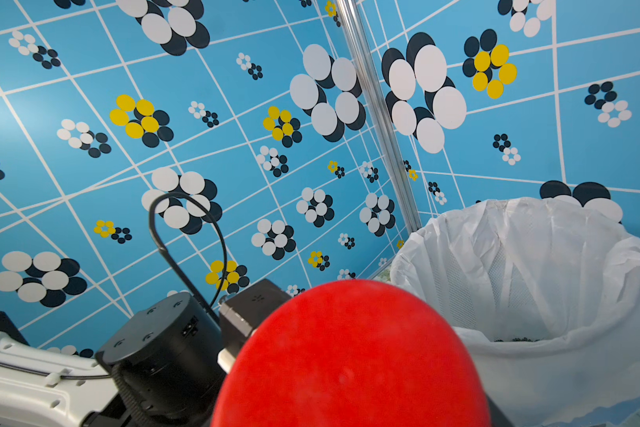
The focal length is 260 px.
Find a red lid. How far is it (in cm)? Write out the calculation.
Pixel: (321, 398)
Edge pixels: (227, 376), (477, 376)
Apparent size = 477 - 227 = 250 px
Physical size ≈ 6.1 cm
Depth = focal length × physical size / apparent size = 260 × 6.1 / 250 = 6.3 cm
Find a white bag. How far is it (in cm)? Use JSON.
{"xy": [531, 268], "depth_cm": 37.6}
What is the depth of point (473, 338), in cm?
22.3
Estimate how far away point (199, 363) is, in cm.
18.1
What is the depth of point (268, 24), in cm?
59.3
